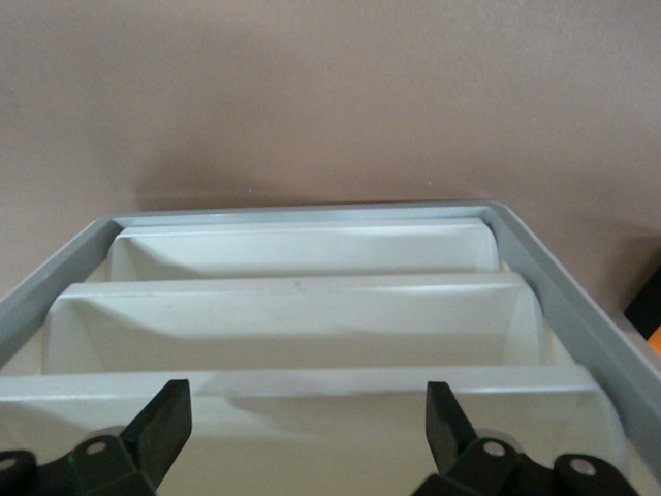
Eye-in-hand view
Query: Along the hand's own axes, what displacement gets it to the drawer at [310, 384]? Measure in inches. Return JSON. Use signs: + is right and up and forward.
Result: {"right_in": 0.1, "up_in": 0.5, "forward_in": -0.4}
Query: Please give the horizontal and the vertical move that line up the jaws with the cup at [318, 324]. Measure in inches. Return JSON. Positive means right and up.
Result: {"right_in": null, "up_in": null}
